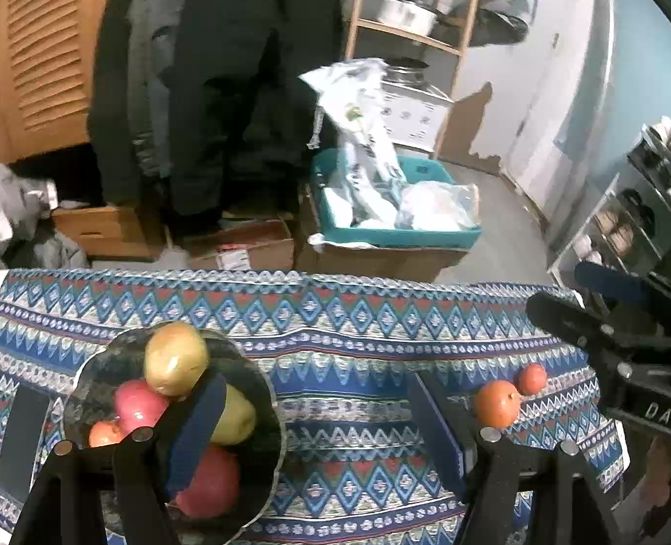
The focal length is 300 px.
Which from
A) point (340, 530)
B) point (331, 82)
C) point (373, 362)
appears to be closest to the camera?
point (340, 530)

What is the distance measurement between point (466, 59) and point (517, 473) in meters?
1.770

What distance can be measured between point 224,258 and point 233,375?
0.462 metres

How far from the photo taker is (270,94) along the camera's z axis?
0.495 metres

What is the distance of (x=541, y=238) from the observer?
139.7 centimetres

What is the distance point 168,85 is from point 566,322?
1.856 feet

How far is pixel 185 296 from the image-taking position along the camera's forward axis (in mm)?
354

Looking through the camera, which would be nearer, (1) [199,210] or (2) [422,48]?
(1) [199,210]

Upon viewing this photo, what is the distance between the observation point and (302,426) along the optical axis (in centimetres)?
26.9

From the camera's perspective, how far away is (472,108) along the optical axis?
1421 mm

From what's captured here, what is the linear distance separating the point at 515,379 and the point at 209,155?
63.2 centimetres

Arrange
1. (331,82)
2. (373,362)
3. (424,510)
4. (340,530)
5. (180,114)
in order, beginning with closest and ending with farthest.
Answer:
(340,530) < (424,510) < (373,362) < (180,114) < (331,82)

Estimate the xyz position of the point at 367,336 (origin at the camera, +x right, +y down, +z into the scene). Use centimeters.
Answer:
(4.1, 7.9, 36.8)

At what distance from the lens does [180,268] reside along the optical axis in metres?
0.820

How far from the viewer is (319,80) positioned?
16.59 inches

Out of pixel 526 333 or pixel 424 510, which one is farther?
pixel 526 333

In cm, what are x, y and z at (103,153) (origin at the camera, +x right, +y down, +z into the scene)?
(-45.5, -25.2, 43.6)

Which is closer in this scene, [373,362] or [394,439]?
[394,439]

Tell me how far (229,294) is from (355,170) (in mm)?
352

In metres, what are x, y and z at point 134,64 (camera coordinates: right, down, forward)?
(-0.327, -0.363, 0.331)

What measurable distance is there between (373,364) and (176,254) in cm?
75.4

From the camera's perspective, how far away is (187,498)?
0.173 m

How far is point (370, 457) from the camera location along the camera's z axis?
0.885ft
